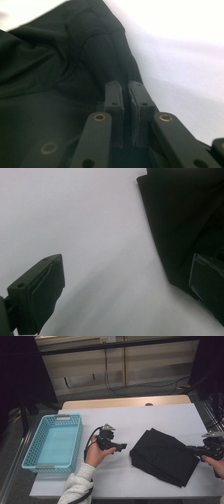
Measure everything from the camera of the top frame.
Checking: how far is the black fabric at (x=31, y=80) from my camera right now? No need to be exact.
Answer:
17 centimetres
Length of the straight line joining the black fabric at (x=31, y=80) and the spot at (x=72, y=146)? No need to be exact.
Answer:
13 centimetres
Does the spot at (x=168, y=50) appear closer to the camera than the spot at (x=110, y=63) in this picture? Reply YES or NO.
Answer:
NO
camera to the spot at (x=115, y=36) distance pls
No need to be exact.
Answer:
15 centimetres
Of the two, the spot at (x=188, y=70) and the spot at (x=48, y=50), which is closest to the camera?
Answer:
the spot at (x=188, y=70)
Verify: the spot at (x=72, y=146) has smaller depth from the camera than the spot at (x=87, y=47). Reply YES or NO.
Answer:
YES
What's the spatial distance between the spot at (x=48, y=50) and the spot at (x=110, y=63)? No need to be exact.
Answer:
9 centimetres
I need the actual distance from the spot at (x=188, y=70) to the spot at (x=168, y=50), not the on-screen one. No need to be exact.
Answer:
3 centimetres
